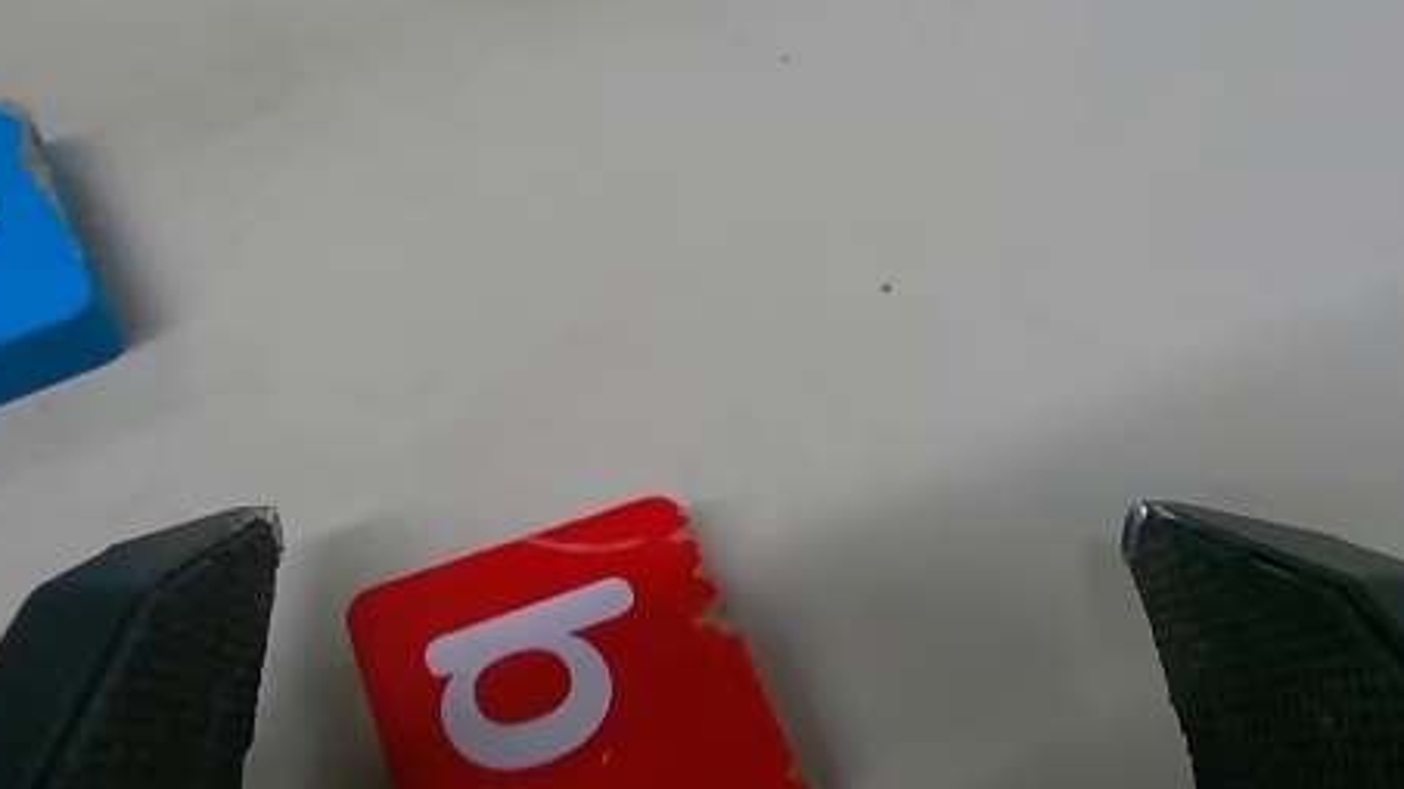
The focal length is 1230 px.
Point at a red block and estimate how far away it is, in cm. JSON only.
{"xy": [585, 747], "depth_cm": 9.5}
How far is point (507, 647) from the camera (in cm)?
9.9
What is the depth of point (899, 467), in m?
0.110
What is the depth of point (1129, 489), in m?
0.110
